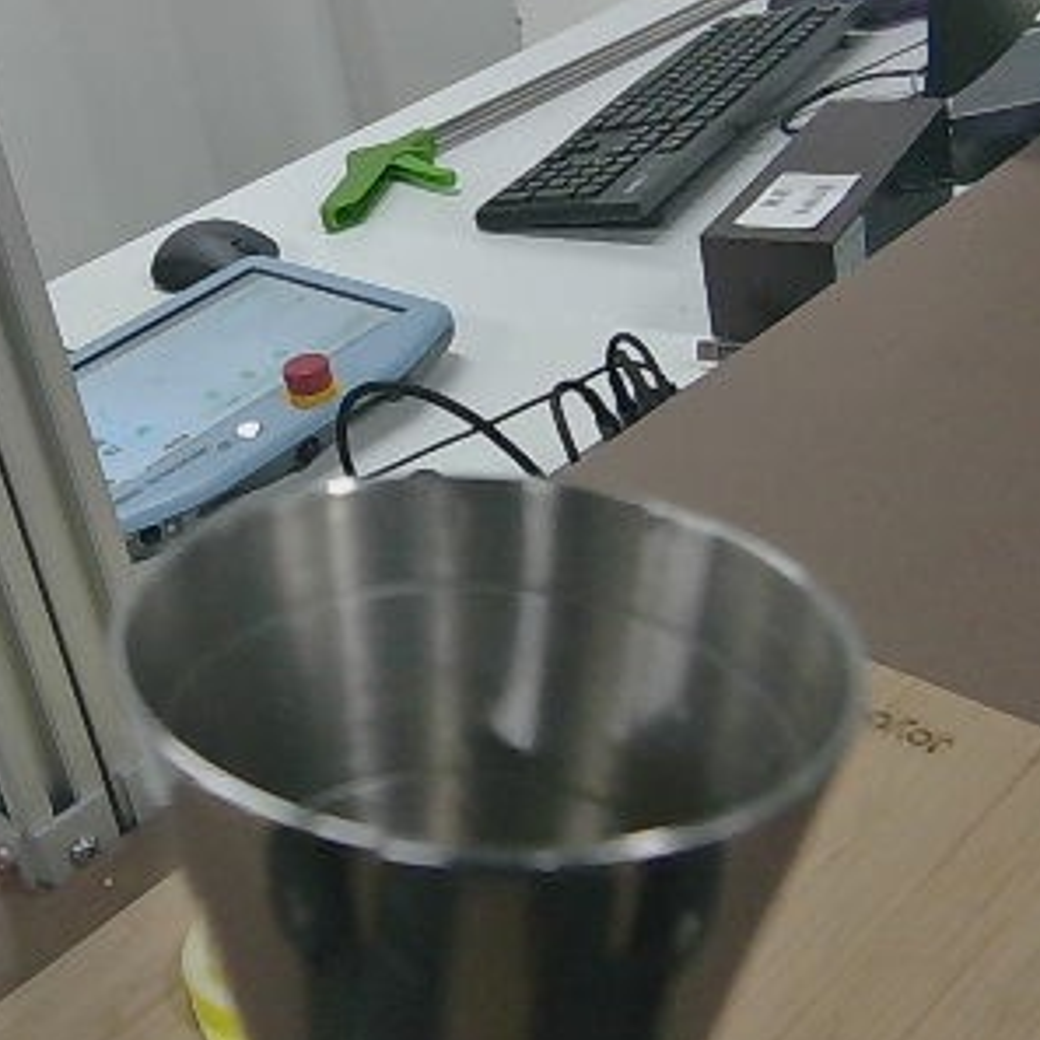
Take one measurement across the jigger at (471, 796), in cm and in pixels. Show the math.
Physical span ≈ 6.6 cm
Edge pixels: (169, 796), (817, 796)
Span in the image = 817 - 169 = 648 px
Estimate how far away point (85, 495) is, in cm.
50.1
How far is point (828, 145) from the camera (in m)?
1.052
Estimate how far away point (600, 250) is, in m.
1.126
